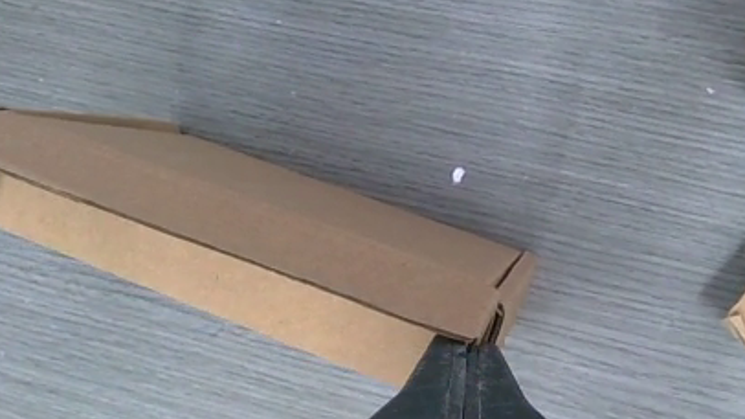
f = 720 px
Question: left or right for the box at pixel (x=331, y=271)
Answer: left

